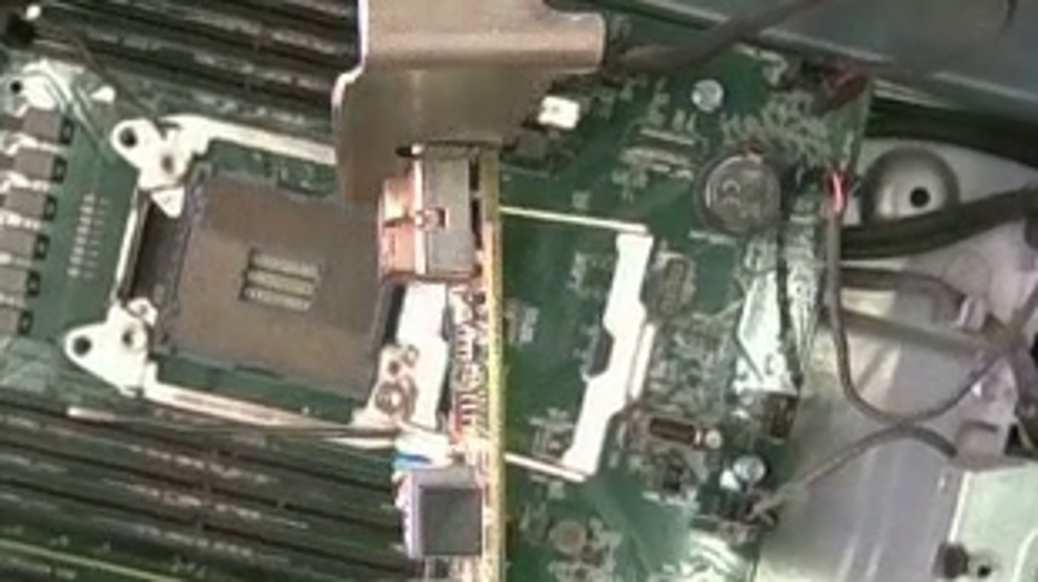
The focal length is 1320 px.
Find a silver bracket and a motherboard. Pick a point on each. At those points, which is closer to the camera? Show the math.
Silver bracket: pixel (460, 41), depth ≈ 13.0 cm
Motherboard: pixel (68, 419), depth ≈ 34.7 cm
Compare the depths: 13.0 < 34.7
Closer: silver bracket
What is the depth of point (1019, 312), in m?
0.340
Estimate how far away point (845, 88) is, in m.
0.347
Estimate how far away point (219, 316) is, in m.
0.347
